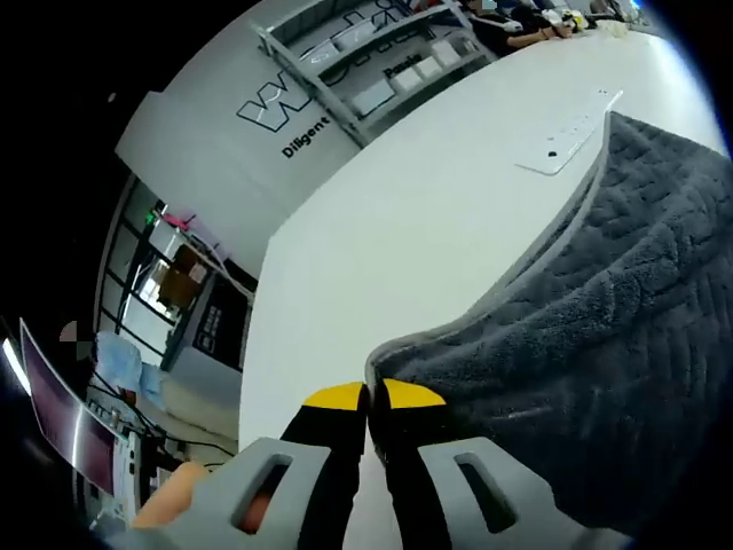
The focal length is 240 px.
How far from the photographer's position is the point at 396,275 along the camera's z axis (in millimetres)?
227

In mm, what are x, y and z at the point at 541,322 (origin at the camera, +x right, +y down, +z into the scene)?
(91, 25, 104)

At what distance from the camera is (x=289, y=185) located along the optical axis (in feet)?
6.869

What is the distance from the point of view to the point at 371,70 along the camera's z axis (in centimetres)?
171.0

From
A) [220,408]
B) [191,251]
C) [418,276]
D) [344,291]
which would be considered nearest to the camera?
[418,276]

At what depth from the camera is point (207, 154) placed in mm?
1617

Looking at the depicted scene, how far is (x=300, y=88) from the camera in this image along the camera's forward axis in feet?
5.467

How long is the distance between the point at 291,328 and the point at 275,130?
2.197 m

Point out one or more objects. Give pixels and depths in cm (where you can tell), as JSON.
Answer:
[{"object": "towel", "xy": [596, 344]}, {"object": "white table", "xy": [389, 218], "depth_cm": 30.1}, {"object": "flat white strip", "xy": [569, 135]}]

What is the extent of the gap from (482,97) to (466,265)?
0.450 m

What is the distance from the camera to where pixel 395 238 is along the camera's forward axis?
0.868 feet

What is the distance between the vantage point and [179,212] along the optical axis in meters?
1.688

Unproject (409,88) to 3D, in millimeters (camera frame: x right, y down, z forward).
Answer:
(320, -1528, 1549)

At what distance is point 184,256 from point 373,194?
101.97 inches

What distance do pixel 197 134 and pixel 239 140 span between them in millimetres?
443

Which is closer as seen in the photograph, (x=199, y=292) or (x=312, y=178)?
(x=199, y=292)

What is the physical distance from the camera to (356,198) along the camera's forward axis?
16.63 inches

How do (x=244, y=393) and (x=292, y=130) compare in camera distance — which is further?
(x=292, y=130)
